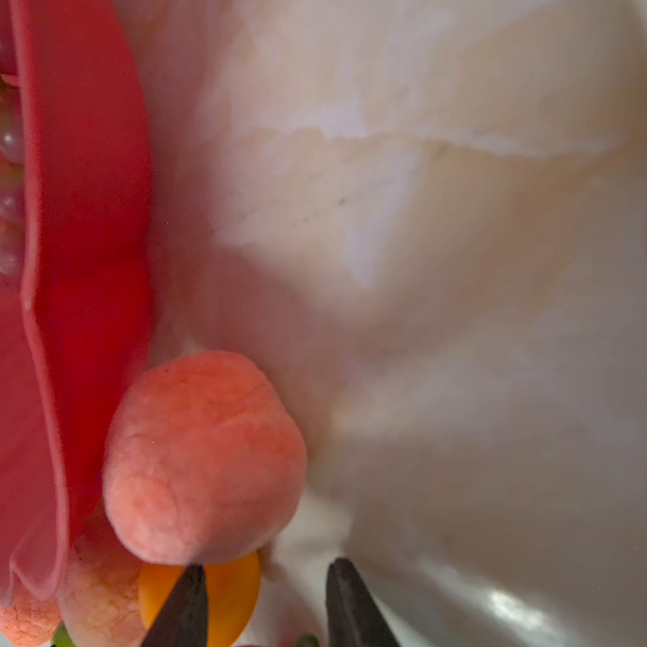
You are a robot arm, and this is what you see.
If the robot kept only the left half of the image, would the peach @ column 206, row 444 still be visible?
[A] no [B] yes
B

If the robot must leave behind whichever item appears nearer the top of the photo, which of the peach or the orange @ column 232, row 580 does it take?
[A] the peach [B] the orange
B

Measuring in pixels up from the bottom edge of the photo, is the peach at a lesser height than the orange @ column 232, row 580?
[A] yes [B] no
B

If this photo were cropped to just its right half, would most of the peach survive the crop?
[A] yes [B] no
B

